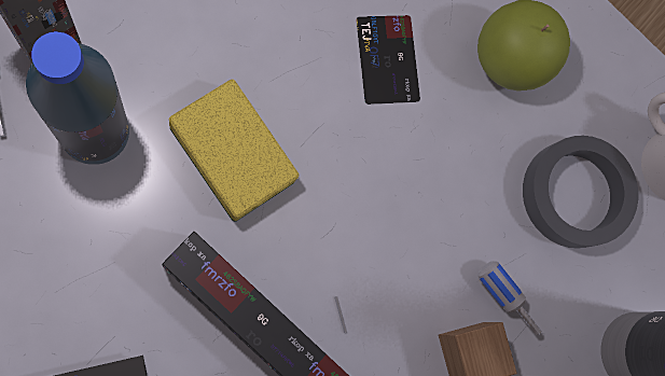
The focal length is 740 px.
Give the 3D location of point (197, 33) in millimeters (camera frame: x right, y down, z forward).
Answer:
(-124, -141, 684)

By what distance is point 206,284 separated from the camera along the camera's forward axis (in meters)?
0.60

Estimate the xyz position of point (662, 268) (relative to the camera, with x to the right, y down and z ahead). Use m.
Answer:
(0.319, 0.078, 0.732)

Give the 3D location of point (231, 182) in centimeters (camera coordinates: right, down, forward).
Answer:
(-8.7, -0.5, 63.3)

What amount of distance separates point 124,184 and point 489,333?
34.2cm

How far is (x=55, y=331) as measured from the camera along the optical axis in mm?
615

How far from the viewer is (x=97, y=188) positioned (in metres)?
0.64

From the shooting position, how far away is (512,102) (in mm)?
732

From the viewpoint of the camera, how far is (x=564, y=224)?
2.276 feet

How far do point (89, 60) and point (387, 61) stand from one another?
30.6 centimetres

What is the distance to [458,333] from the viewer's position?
0.64m

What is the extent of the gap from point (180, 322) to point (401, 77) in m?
0.31

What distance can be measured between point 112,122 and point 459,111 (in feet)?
1.08

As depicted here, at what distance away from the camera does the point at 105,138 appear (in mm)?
577

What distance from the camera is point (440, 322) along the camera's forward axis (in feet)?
2.23

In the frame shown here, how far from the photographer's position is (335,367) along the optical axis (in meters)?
0.61
